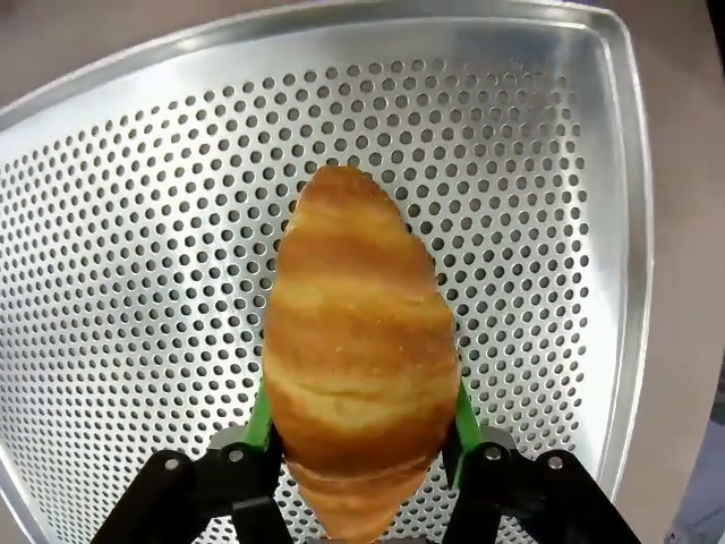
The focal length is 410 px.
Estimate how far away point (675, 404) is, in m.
0.18
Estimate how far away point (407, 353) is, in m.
0.11
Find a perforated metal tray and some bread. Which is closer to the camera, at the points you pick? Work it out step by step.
Perforated metal tray: pixel (154, 170), depth ≈ 14.9 cm
Bread: pixel (360, 363), depth ≈ 10.4 cm
Compare the depths: 10.4 < 14.9
Closer: bread
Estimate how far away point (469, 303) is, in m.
0.16
